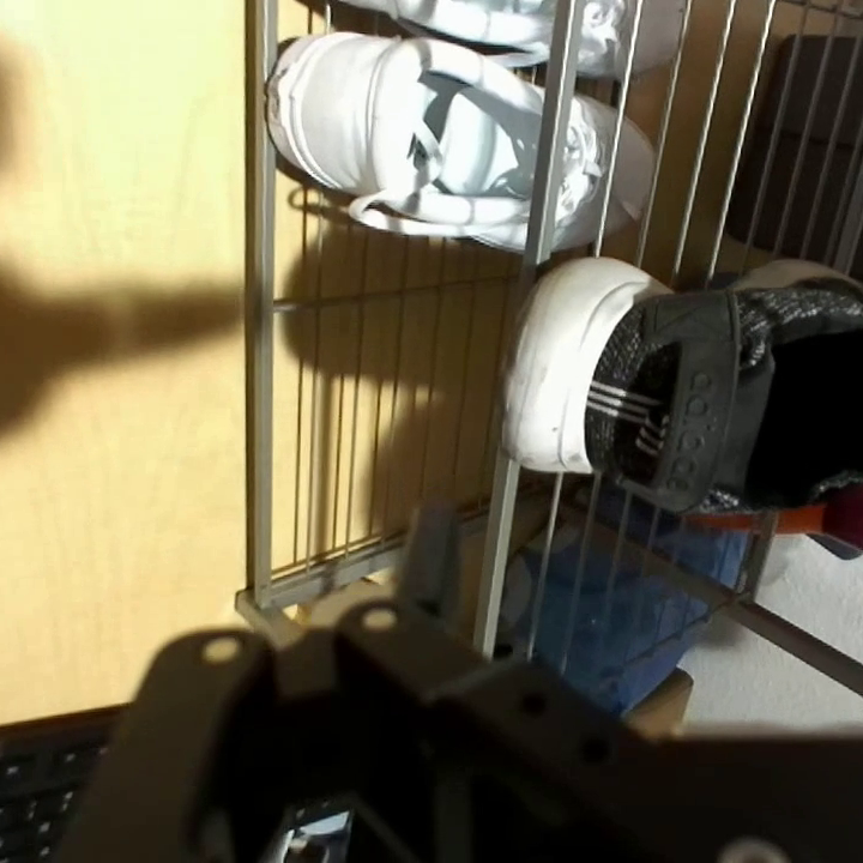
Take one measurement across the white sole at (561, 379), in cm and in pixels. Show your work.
True size ≈ 9.8 cm
Opposite edges: (524, 467), (614, 259)
Size in pixels = sqrt((614 - 524)^2 + (467 - 259)^2) = 227 px
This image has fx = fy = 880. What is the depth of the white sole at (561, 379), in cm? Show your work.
Depth = focal length * true size / size in pixels = 880 * 9.8 / 227 = 38.0 cm
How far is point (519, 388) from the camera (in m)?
0.374
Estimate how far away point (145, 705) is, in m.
0.098
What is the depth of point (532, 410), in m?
0.369
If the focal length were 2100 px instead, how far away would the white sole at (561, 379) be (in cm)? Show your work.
Depth = focal length * true size / size in pixels = 2100 * 9.8 / 227 = 90.7 cm
